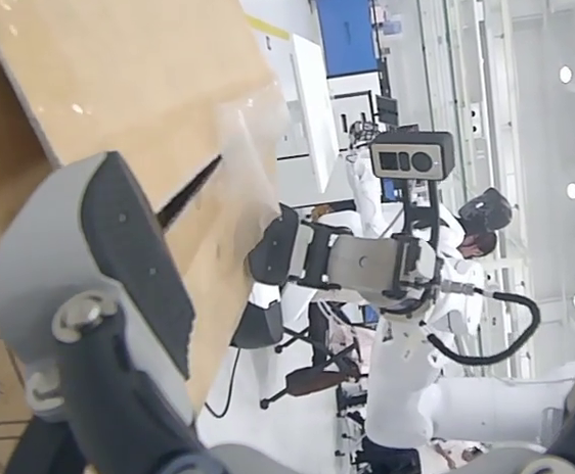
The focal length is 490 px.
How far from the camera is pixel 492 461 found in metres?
0.07

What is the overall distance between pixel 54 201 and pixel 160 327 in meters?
0.03

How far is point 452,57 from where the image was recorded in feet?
20.24

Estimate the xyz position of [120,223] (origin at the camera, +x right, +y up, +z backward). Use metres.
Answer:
(-0.031, 0.003, -0.099)

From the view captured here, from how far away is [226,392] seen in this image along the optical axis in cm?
273.9

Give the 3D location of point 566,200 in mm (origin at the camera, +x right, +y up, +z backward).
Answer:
(3674, 442, -5994)

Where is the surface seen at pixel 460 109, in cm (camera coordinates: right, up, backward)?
(236.4, 173.1, -630.9)

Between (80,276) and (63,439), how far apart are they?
0.088 ft

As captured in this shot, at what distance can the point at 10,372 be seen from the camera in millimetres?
173

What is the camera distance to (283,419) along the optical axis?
3547mm

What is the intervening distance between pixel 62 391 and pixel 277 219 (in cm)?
28.7

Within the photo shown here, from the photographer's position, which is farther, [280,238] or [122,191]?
[280,238]

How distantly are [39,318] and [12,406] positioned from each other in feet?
0.36

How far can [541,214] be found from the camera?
6.13 metres

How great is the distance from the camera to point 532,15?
5.44 meters

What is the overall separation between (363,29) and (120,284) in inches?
253.19

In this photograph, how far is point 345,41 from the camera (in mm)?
5970

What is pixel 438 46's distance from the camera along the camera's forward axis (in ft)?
20.54
